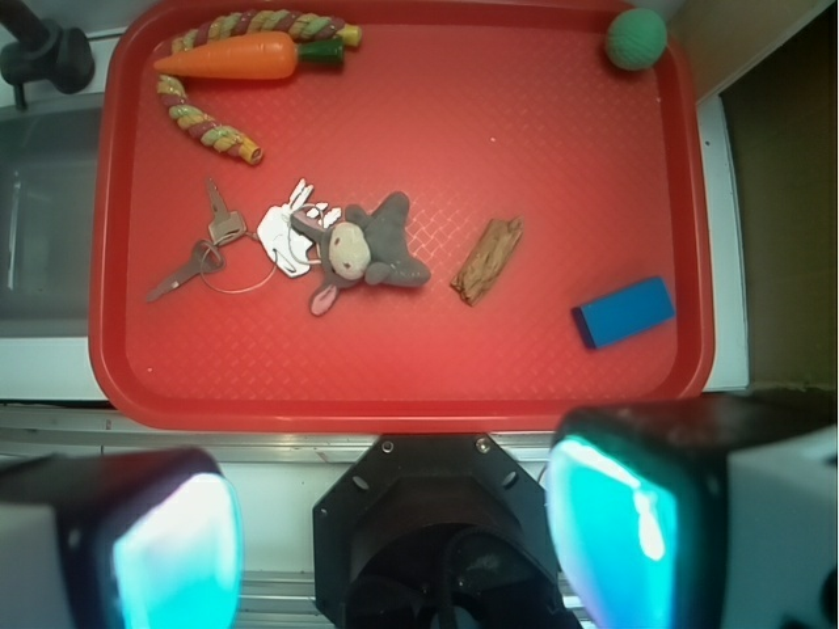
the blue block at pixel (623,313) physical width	3.2 cm
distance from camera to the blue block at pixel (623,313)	28.1 cm
